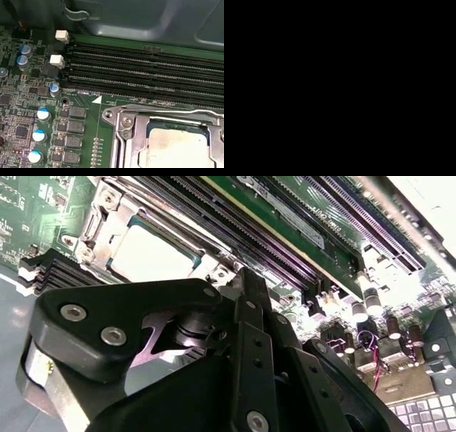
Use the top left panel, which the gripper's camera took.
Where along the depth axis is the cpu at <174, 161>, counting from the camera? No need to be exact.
18cm

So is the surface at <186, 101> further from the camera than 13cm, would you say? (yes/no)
Yes

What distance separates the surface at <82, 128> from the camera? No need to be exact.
18cm

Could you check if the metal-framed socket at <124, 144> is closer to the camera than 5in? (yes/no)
No

